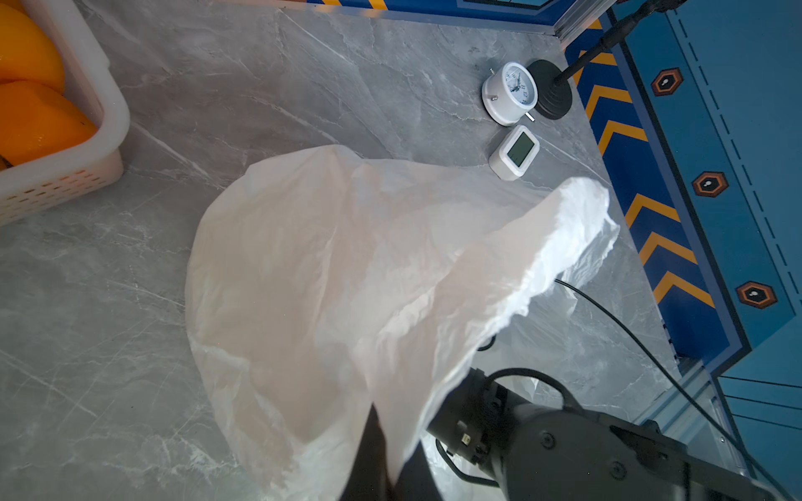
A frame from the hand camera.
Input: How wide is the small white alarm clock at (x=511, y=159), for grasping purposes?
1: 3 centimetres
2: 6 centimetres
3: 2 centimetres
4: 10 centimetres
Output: 2
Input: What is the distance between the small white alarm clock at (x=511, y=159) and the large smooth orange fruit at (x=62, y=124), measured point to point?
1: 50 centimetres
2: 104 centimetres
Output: 1
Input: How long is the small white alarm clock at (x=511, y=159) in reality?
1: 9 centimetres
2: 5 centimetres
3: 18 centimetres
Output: 1
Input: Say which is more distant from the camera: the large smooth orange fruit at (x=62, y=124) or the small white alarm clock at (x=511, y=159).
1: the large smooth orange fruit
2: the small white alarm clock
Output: 2
